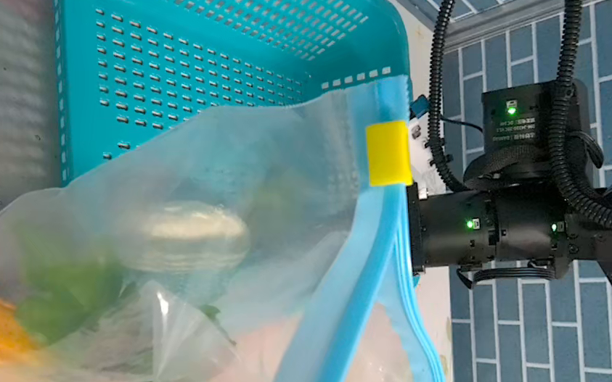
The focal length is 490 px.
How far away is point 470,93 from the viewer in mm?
888

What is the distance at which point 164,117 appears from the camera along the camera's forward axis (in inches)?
15.53

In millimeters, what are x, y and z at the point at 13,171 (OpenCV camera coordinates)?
(-186, -10, 304)

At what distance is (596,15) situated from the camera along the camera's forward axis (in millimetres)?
784

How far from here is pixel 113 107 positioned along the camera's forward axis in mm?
358

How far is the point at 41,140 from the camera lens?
32.1cm

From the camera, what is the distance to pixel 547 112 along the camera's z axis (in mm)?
348

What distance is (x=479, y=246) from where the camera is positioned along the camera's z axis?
1.212 ft

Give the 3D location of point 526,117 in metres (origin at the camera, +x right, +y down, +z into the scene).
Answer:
(0.152, -0.044, 0.351)

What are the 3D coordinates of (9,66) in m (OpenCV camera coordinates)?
(-0.190, -0.073, 0.313)

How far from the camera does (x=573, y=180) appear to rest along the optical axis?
34.1 centimetres

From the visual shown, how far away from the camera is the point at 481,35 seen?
0.881m

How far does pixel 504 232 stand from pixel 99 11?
0.334 meters
